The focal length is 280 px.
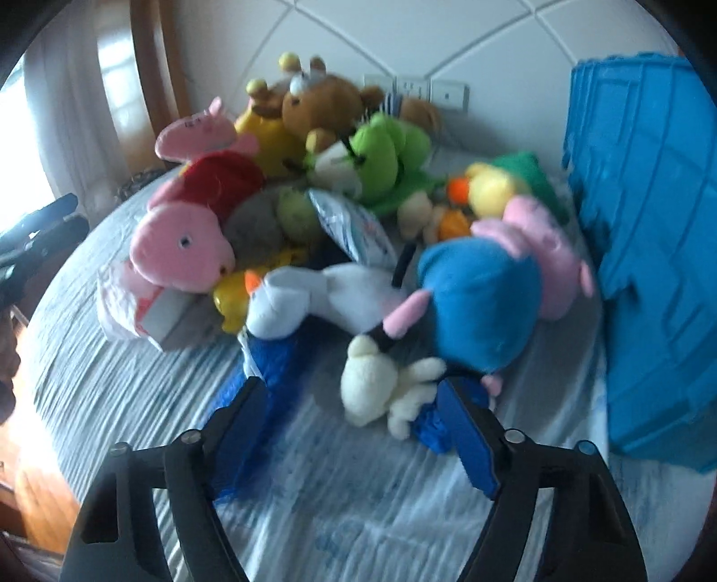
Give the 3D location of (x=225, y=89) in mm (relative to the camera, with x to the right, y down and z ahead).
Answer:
(-417, -710, 628)

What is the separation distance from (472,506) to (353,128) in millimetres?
436

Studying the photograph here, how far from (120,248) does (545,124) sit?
99.3 cm

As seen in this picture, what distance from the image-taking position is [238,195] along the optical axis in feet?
0.887

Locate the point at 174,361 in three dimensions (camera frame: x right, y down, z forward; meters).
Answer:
(-0.182, 0.056, 0.236)

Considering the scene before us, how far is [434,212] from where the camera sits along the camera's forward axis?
307 millimetres

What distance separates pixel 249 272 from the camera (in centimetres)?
20.9

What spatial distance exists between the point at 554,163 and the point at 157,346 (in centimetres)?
87.9

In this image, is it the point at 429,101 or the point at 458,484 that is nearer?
the point at 458,484

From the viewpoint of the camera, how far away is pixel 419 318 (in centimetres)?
18.1

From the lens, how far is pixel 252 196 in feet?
0.931

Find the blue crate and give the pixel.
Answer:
(650, 233)

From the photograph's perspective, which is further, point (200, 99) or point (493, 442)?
point (200, 99)

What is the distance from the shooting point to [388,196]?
1.113 ft

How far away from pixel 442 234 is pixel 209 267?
248mm

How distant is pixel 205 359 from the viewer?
23.6cm

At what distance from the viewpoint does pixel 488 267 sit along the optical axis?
0.168 meters

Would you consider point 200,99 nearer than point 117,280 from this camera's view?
No

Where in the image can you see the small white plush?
[381,390]
